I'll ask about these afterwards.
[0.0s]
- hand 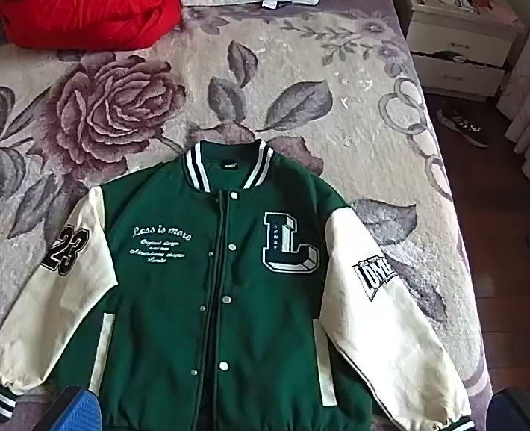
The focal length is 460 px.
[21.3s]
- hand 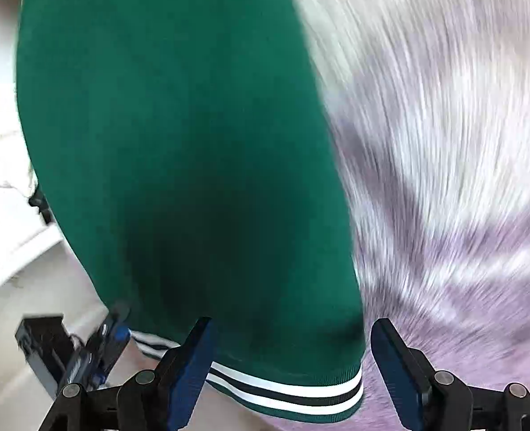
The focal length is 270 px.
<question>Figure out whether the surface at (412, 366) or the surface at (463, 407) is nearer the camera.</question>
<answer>the surface at (463, 407)</answer>
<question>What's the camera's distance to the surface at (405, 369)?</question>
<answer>71 millimeters</answer>
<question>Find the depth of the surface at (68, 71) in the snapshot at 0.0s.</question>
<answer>1279 millimeters</answer>
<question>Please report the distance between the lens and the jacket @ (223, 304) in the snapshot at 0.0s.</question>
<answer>824 millimeters</answer>
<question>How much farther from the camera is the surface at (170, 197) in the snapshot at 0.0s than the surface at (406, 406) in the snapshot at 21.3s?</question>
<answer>911 millimeters</answer>
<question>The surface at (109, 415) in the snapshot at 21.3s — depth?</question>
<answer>60 millimeters</answer>
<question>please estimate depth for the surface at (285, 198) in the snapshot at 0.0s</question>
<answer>974 millimeters</answer>
